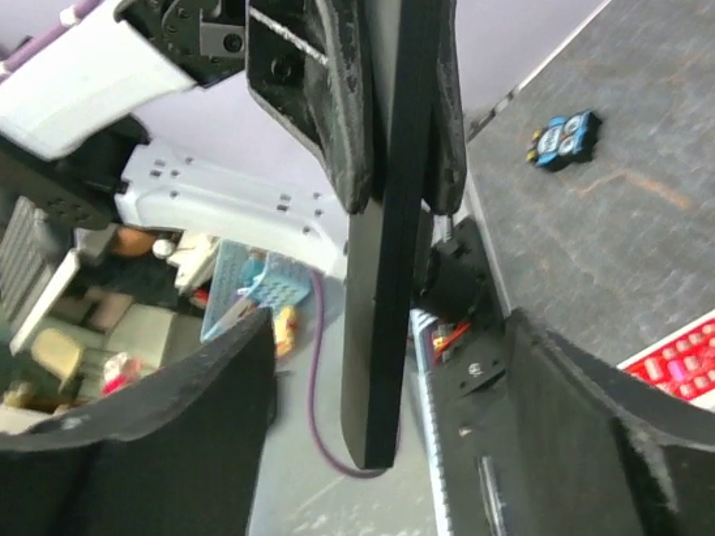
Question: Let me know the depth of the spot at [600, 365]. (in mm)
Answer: 99 millimetres

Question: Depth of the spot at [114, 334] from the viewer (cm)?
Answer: 556.7 centimetres

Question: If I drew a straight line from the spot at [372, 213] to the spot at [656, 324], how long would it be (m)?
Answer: 0.334 metres

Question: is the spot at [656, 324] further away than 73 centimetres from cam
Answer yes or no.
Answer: No

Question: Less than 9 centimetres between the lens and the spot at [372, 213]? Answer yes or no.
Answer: No

